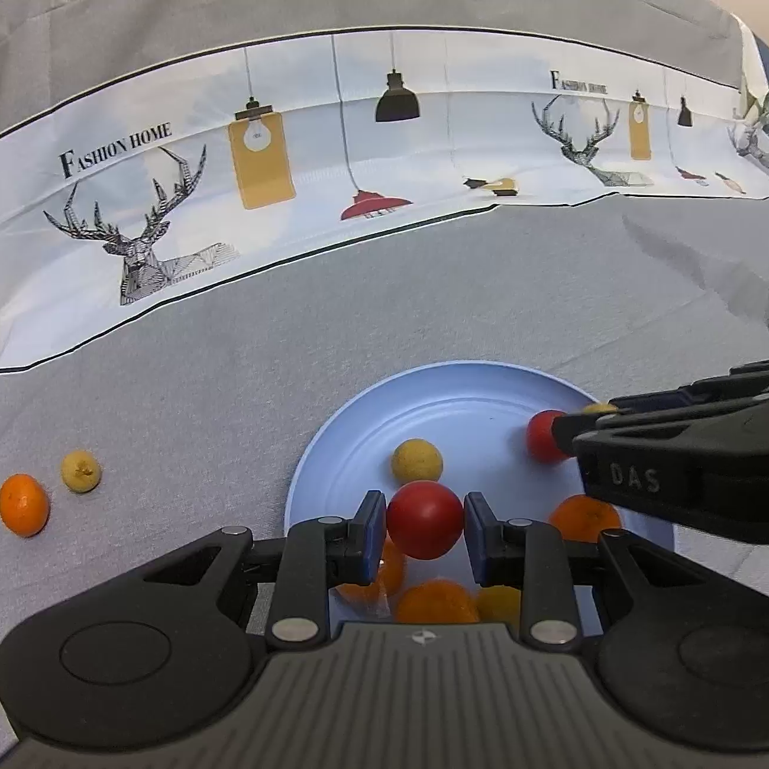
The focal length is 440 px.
If a person looks straight into the lens, is the orange seen at x=581, y=516 on their left side relative to the red fruit seen at x=424, y=513?
[a] no
[b] yes
Answer: [b]
Should a gripper that must stay clear of the red fruit seen at x=424, y=513 avoid moving right from the lemon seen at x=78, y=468, as seen by the camera?
[a] yes
[b] no
Answer: [a]
Mirror the photo across its vertical centre line. From the orange seen at x=581, y=516, which way is the lemon now, right or left?
[a] left
[b] right
Answer: [b]
